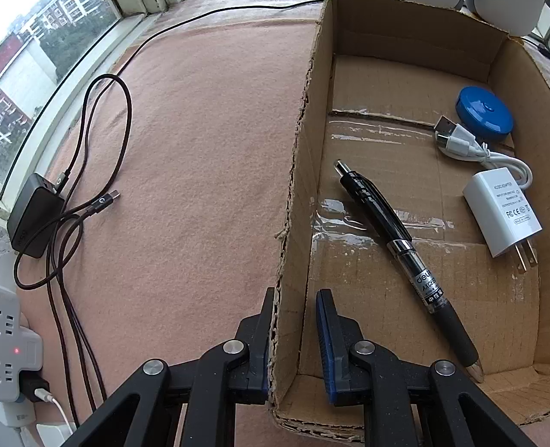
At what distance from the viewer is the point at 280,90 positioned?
0.630ft

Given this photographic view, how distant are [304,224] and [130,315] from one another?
0.130 metres

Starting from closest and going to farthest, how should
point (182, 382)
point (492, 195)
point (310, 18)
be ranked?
point (182, 382) → point (492, 195) → point (310, 18)

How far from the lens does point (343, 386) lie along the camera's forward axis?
0.066 meters

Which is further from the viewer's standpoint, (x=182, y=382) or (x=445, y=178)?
(x=445, y=178)

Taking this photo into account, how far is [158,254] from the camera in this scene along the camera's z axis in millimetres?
160

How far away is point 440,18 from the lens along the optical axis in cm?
13.3

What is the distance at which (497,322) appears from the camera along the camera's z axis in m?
0.104

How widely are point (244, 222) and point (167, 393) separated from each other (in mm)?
109

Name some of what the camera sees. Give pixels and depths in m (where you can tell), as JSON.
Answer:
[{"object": "black pen", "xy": [406, 251], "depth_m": 0.119}, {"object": "white charger", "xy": [503, 213], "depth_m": 0.103}, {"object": "round blue tape measure", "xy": [485, 113], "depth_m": 0.135}, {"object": "black adapter", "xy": [35, 221]}, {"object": "power strip", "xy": [6, 341]}, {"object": "open cardboard box", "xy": [298, 148], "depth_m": 0.095}]

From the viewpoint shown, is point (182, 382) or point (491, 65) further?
point (491, 65)

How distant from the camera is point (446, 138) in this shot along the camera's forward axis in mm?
137

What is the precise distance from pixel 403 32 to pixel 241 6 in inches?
9.40

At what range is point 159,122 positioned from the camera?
8.02 inches

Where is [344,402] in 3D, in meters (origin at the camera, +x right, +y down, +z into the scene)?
(0.019, 0.053, 0.063)

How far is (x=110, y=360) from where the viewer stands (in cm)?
14.1

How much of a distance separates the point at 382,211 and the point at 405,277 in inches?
1.45

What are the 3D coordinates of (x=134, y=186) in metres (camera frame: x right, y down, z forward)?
(-0.109, -0.029, 0.183)
